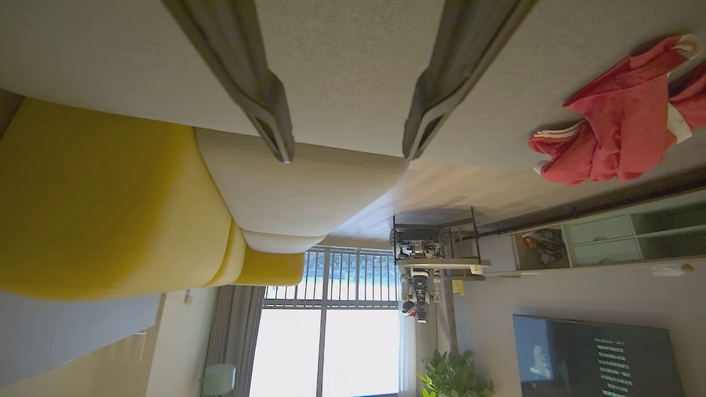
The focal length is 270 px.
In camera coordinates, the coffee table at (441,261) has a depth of 7.2 ft.
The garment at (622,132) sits 1.1 ft from the camera.
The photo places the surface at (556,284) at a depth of 7.8 ft.
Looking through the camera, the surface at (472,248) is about 9.7 ft away.
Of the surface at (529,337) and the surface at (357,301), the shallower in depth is the surface at (529,337).
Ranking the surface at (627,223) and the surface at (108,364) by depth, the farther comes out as the surface at (627,223).
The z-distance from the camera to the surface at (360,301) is 13.2 ft.
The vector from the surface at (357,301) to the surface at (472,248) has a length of 6.3 ft.
